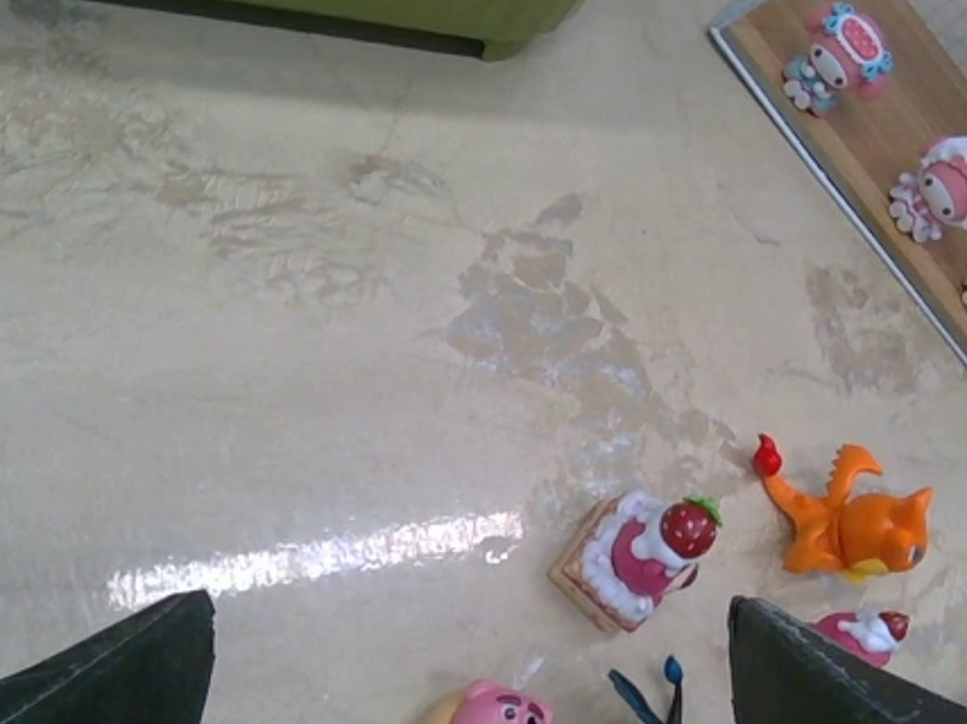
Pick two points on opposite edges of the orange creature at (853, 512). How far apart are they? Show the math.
Real size ≈ 6.8 cm
Edge pixels: (777, 505), (924, 520)
Apparent size = √((924 − 777)² + (520 − 505)²) = 148 px
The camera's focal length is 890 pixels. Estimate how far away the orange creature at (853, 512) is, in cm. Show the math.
Distance from the camera = focal length × real size / apparent size = 890 × 6.8 / 148 = 40.9 cm
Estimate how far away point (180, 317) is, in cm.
33.5
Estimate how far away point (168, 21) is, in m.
0.367
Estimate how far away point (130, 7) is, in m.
0.361
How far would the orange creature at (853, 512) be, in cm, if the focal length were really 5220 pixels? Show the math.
Distance from the camera = focal length × real size / apparent size = 5220 × 6.8 / 148 = 239.8 cm
